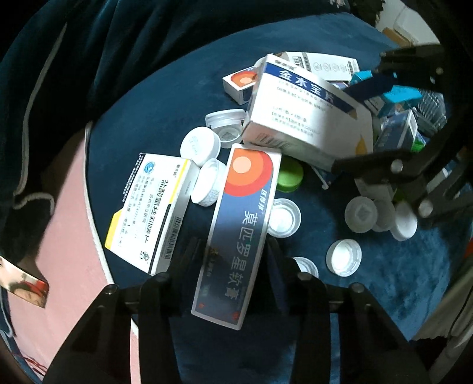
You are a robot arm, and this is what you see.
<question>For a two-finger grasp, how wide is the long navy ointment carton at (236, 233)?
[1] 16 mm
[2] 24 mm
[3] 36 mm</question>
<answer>3</answer>
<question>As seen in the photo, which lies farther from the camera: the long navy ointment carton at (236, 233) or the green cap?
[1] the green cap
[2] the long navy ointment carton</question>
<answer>1</answer>
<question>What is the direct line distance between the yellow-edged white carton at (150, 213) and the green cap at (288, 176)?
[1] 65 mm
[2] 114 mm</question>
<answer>2</answer>
